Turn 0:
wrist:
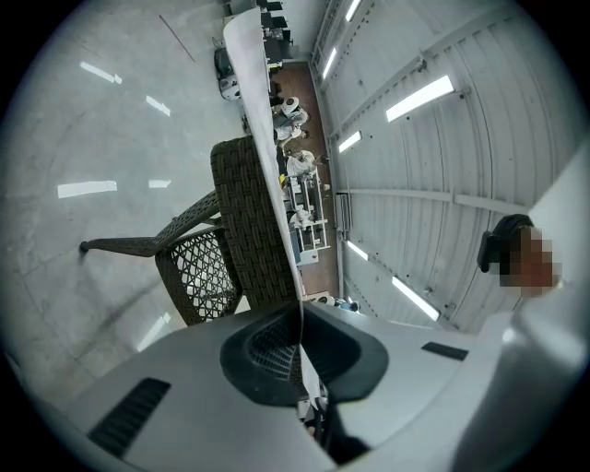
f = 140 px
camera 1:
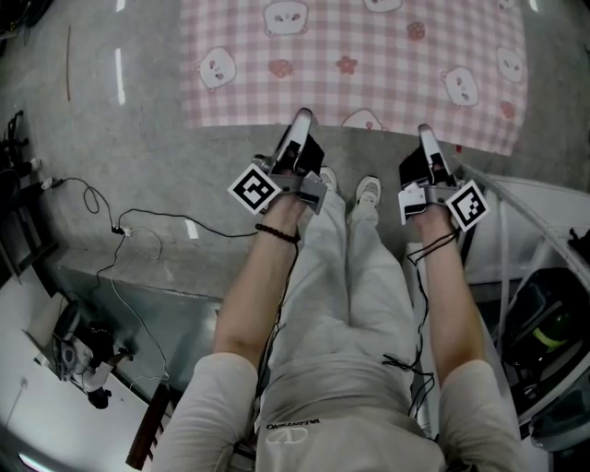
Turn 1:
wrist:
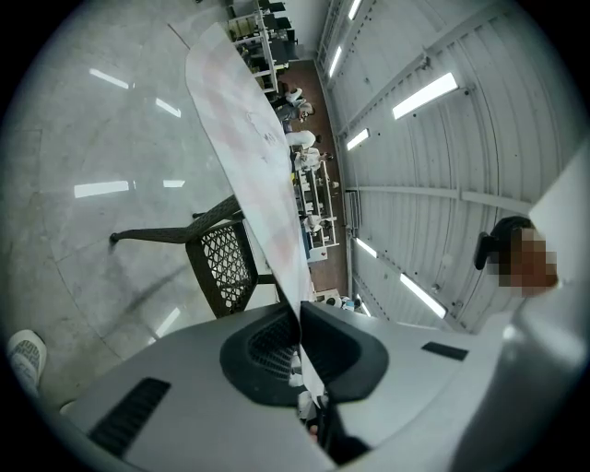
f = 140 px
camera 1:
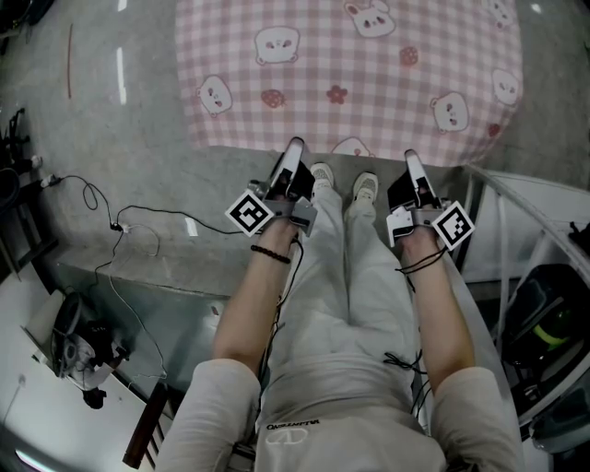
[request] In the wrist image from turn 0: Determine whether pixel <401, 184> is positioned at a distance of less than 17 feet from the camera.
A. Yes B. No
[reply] A
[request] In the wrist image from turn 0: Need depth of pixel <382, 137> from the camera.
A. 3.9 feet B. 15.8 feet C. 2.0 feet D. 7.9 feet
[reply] D
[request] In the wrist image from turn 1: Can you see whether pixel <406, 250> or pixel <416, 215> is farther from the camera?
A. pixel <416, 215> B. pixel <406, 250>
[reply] B
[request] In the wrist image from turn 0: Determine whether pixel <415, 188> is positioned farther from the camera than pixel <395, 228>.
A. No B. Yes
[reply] A
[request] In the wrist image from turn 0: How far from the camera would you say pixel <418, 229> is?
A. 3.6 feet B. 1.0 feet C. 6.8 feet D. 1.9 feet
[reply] C
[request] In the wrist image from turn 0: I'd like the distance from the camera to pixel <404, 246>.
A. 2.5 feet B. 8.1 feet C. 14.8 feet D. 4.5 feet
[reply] B
